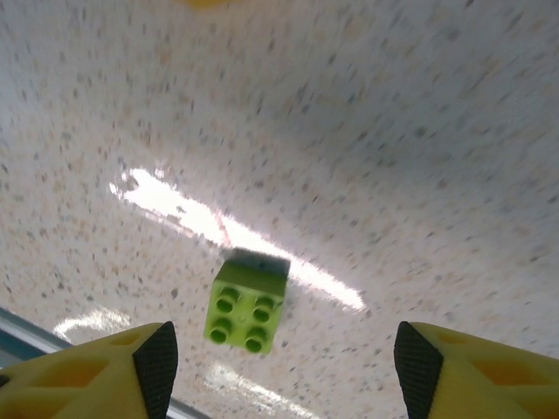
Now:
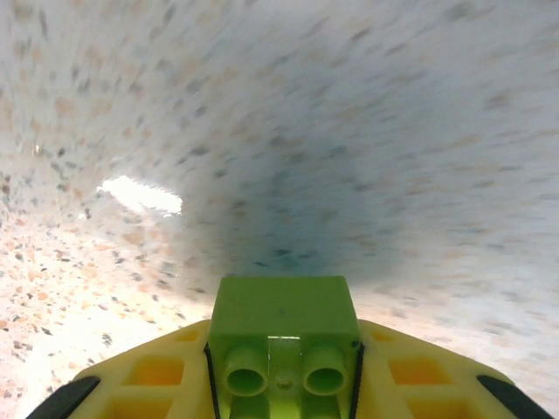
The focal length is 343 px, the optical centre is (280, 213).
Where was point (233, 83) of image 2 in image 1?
[286, 150]
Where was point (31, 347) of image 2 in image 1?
[127, 288]
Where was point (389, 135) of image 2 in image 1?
[373, 194]
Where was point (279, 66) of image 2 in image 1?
[314, 146]
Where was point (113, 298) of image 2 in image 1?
[186, 266]
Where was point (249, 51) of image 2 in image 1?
[298, 135]
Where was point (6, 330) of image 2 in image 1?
[116, 273]
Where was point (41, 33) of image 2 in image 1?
[189, 110]
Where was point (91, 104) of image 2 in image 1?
[205, 149]
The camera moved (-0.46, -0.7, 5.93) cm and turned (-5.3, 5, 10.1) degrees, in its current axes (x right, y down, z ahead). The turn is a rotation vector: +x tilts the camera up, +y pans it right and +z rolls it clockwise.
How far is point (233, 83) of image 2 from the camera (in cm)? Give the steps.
In image 1: (286, 150)
Lens distortion: small
Corrected for the turn = (286, 150) rotated by (5.3, -5, -10.1) degrees = (242, 119)
Parallax in y = 119 − 83 = 36 px
Pixels from centre = 119 − 213 = -94 px
Depth = (focal length × move down − pixels from centre × move ahead) / parallax = (343 × (-0.7) − (-94) × 5.93) / 36 = (-240.1 − (-557.42)) / 36 = 317.32 / 36 = 8.8 cm
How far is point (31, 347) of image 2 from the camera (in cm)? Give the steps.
In image 1: (127, 288)
Lens distortion: small
Corrected for the turn = (127, 288) rotated by (5.3, -5, -10.1) degrees = (107, 287)
Parallax in x = 107 − 31 = 76 px
Pixels from centre = 107 − 280 = -173 px
Depth = (focal length × move right − pixels from centre × move ahead) / parallax = (343 × (-0.46) − (-173) × 5.93) / 76 = (-157.78 − (-1025.89)) / 76 = 868.11 / 76 = 11.4 cm
